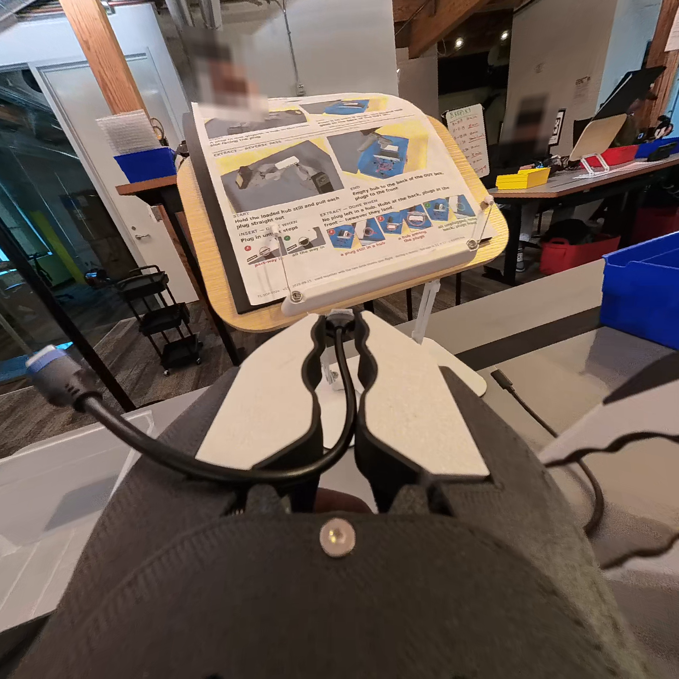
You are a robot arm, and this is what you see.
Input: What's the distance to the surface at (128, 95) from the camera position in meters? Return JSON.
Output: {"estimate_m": 1.813}
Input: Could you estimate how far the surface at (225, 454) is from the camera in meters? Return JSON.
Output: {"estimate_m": 0.067}
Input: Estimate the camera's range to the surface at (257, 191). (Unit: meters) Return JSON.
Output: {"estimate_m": 0.310}
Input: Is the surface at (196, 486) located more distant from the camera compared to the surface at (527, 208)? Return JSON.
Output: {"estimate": false}
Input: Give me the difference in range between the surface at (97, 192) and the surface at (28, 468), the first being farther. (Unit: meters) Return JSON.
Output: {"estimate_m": 2.703}
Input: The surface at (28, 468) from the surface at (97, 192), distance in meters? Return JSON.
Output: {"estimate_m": 3.876}
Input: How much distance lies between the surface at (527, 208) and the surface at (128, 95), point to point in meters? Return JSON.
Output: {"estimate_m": 2.941}
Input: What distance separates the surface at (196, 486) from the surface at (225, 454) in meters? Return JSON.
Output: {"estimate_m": 0.008}
